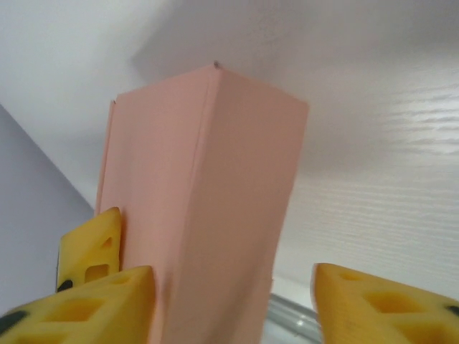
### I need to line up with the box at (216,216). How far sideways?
0.6 cm to the left

